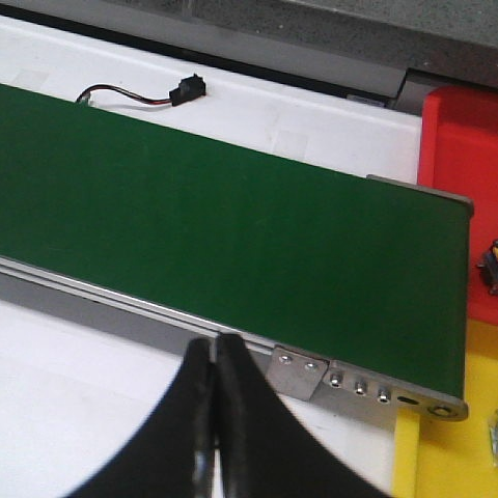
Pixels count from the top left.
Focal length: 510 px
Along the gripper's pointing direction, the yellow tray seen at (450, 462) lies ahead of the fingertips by 17 centimeters.
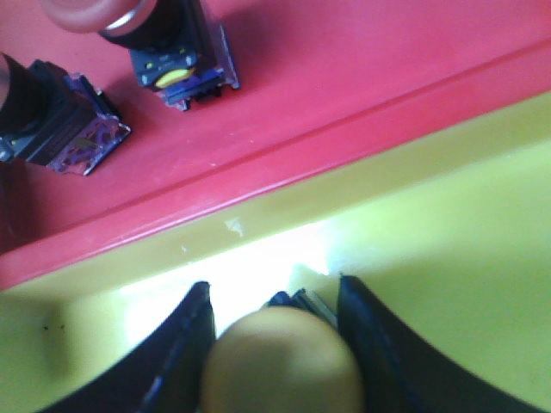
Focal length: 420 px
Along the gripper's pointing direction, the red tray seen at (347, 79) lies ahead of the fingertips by 8 centimeters.
